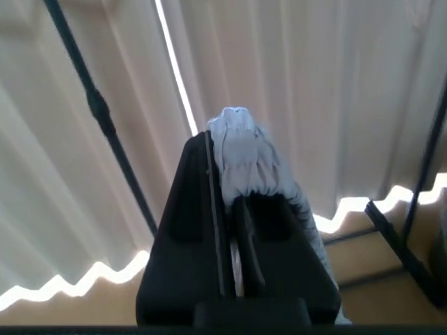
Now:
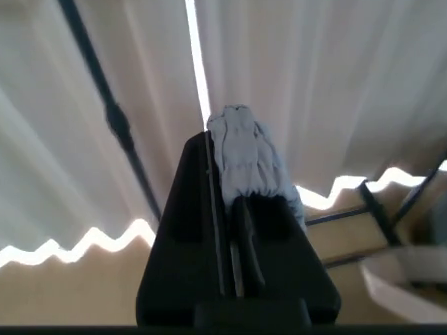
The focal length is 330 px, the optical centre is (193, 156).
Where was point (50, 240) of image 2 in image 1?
[56, 276]
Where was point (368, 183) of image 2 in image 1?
[374, 202]
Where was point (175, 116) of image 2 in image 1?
[166, 130]
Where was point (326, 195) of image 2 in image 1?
[331, 217]
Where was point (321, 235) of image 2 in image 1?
[330, 258]
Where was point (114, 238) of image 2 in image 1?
[118, 268]
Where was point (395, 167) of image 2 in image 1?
[399, 185]
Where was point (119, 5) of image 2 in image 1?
[108, 27]
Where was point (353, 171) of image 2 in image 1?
[356, 190]
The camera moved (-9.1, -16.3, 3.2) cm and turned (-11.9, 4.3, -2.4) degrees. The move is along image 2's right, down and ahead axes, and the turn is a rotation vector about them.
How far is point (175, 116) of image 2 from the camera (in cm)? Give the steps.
In image 1: (166, 130)
Lens distortion: small
With the camera's turn undone = (166, 130) rotated by (11.9, -4.3, 2.4) degrees = (142, 57)
Parallax in y = 57 - 116 = -59 px
Pixels from centre = 57 - 156 = -99 px
Depth = (focal length * move down - pixels from centre * move ahead) / parallax = (330 * (-16.3) - (-99) * 3.2) / (-59) = (-5379 - (-316.8)) / (-59) = -5062.2 / (-59) = 85.8 cm
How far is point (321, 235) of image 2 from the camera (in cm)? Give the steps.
In image 1: (330, 258)
Lens distortion: small
With the camera's turn undone = (330, 258) rotated by (11.9, -4.3, 2.4) degrees = (294, 189)
Parallax in y = 189 - 235 = -46 px
Pixels from centre = 189 - 156 = 33 px
Depth = (focal length * move down - pixels from centre * move ahead) / parallax = (330 * (-16.3) - 33 * 3.2) / (-46) = (-5379 - 105.6) / (-46) = -5484.6 / (-46) = 119.2 cm
